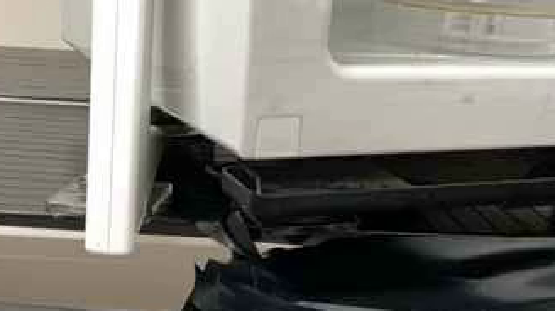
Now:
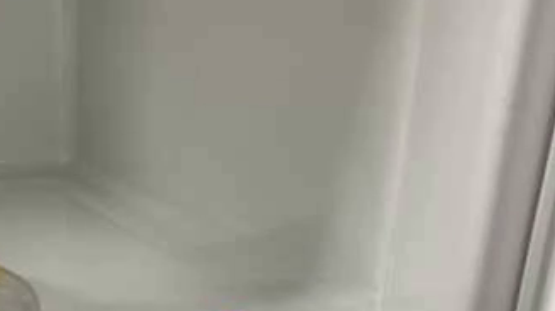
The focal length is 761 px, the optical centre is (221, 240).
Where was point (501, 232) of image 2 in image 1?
out of view
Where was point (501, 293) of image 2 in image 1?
out of view
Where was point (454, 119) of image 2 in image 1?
out of view
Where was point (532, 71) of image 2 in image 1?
out of view
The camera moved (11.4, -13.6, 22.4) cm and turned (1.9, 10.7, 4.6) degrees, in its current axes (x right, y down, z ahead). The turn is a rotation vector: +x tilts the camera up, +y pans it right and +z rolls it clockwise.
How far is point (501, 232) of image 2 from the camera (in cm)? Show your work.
Same point in image 1: out of view, so can't triangulate
Depth by eye ≈ 20.2 cm
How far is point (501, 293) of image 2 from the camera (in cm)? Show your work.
Same point in image 1: out of view, so can't triangulate
Depth by eye ≈ 20.8 cm
